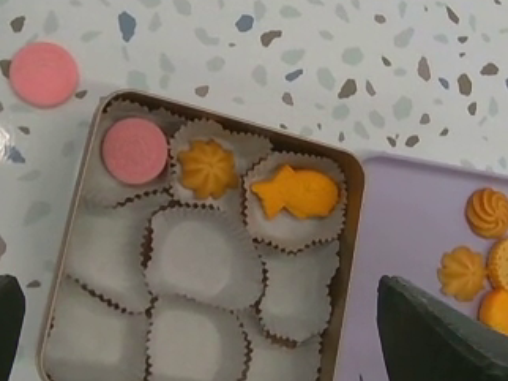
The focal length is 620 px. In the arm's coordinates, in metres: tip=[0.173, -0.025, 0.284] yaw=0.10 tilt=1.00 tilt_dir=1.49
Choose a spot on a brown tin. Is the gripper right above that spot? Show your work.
Brown tin: at (68, 274)
Where the gripper would land: (100, 273)
Gap right in the picture ≈ -0.020 m
Gap up in the picture ≈ -0.001 m
Picture right, in the arm's axes = (cos(yaw), sin(yaw)) = (cos(0.10), sin(0.10)) = (0.995, 0.100)
Picture up, in the arm's axes = (-sin(yaw), cos(yaw)) = (-0.100, 0.995)
Move = gap right · picture right + gap up · picture up = -0.020 · (0.995, 0.100) + (-0.001) · (-0.100, 0.995) = (-0.020, -0.003) m
Goal = tip + move = (0.173, -0.025) + (-0.020, -0.003) = (0.153, -0.028) m
Distance to move = √((-0.020)² + (-0.003)²) = 0.02022 m
Lined up (within 0.02 m)? 0.02022 ≥ 0.02, so no
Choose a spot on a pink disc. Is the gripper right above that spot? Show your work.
Pink disc: at (134, 149)
Where the gripper would land: (100, 273)
Gap right in the picture ≈ 0.018 m
Gap up in the picture ≈ 0.081 m
Picture right, in the arm's axes = (cos(yaw), sin(yaw)) = (cos(0.10), sin(0.10)) = (0.995, 0.100)
Picture up, in the arm's axes = (-sin(yaw), cos(yaw)) = (-0.100, 0.995)
Move = gap right · picture right + gap up · picture up = 0.018 · (0.995, 0.100) + 0.081 · (-0.100, 0.995) = (0.010, 0.082) m
Goal = tip + move = (0.173, -0.025) + (0.010, 0.082) = (0.183, 0.057) m
Distance to move = √(0.010² + 0.082²) = 0.083 m
Lined up (within 0.02 m)? 0.083 ≥ 0.02, so no
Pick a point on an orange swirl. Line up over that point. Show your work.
Orange swirl: at (205, 168)
Where the gripper would land: (100, 273)
Gap right in the picture ≈ 0.068 m
Gap up in the picture ≈ 0.072 m
Picture right, in the arm's axes = (cos(yaw), sin(yaw)) = (cos(0.10), sin(0.10)) = (0.995, 0.100)
Picture up, in the arm's axes = (-sin(yaw), cos(yaw)) = (-0.100, 0.995)
Move = gap right · picture right + gap up · picture up = 0.068 · (0.995, 0.100) + 0.072 · (-0.100, 0.995) = (0.060, 0.078) m
Goal = tip + move = (0.173, -0.025) + (0.060, 0.078) = (0.233, 0.053) m
Distance to move = √(0.060² + 0.078²) = 0.098 m
Lined up before the move (within 0.02 m)? 0.098 ≥ 0.02, so no
